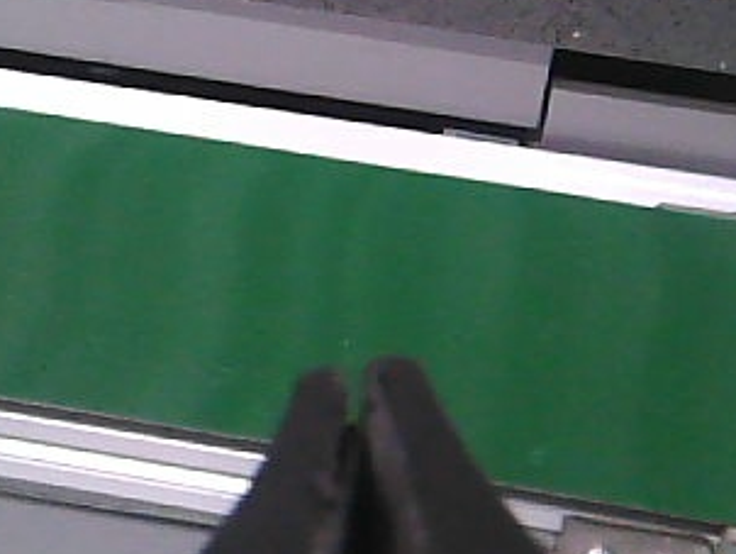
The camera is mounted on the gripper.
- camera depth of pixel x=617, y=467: 29 cm.
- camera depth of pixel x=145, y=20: 59 cm.
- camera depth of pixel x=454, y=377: 32 cm.
